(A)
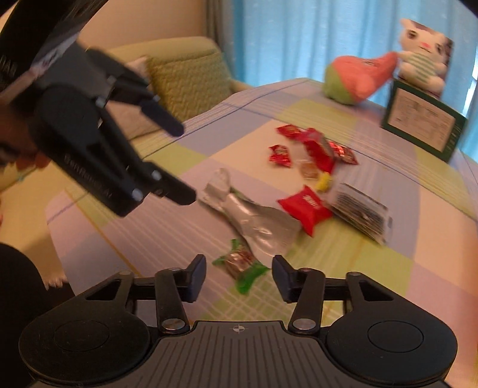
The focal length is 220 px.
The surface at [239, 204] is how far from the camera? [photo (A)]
21.5 centimetres.
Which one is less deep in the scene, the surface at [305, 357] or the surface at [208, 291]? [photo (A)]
The surface at [305, 357] is in front.
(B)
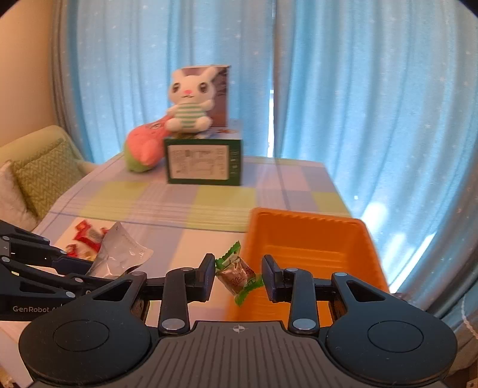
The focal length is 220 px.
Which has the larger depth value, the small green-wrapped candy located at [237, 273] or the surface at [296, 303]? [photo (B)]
I'd go with the small green-wrapped candy located at [237, 273].
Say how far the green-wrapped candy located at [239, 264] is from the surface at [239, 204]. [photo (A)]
Roughly 6.1 centimetres in a straight line.
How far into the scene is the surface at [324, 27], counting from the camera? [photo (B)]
The depth is 54.2 centimetres.
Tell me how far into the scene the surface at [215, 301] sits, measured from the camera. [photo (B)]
Its depth is about 31.3 centimetres.
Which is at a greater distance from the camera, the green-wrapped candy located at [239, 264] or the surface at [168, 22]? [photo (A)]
The surface at [168, 22] is further away.
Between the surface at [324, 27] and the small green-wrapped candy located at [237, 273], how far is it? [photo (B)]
~83.0 centimetres
